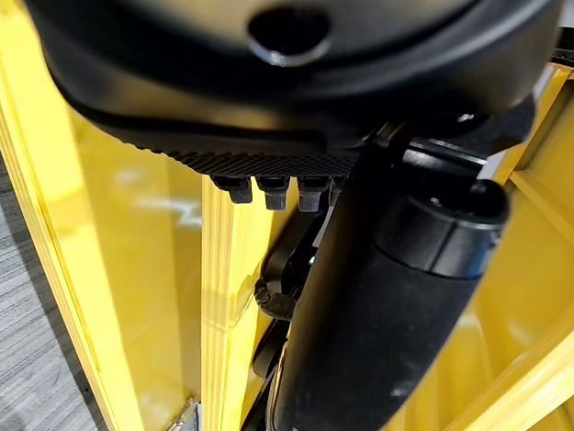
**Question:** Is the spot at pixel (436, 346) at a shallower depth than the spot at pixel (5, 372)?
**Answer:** yep

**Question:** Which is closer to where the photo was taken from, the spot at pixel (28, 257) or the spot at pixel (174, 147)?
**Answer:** I'd say the spot at pixel (174, 147).

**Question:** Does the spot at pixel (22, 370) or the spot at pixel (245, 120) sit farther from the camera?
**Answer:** I'd go with the spot at pixel (22, 370).

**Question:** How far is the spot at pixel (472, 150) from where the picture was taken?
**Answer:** I'd say 5.3 cm.

